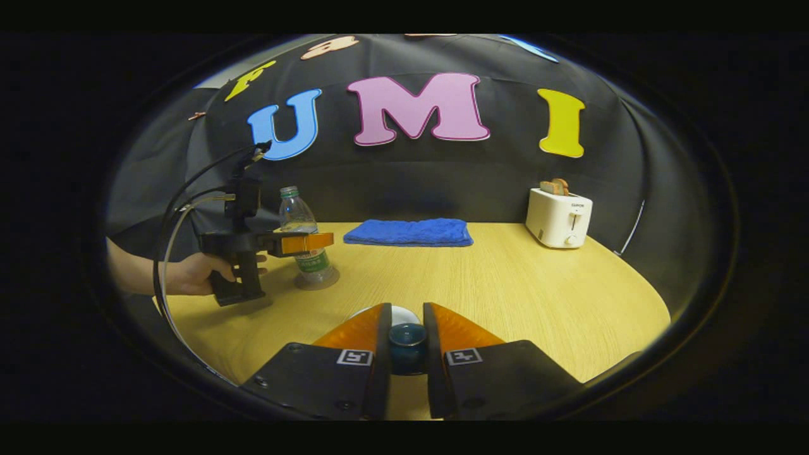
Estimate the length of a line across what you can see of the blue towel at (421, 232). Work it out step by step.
Actual span ≈ 36.2 cm
Edges: (347, 232), (468, 232)
Span in pixels = 468 − 347 = 121 px
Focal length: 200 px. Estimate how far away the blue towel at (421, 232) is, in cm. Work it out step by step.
Distance from the camera = focal length × actual span ÷ span in pixels = 200 × 36.2 ÷ 121 = 59.8 cm
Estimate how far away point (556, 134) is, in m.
0.426
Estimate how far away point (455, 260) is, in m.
0.452
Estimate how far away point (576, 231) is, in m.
0.384
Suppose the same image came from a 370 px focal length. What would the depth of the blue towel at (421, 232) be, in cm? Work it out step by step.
Distance from the camera = focal length × actual span ÷ span in pixels = 370 × 36.2 ÷ 121 = 110.7 cm
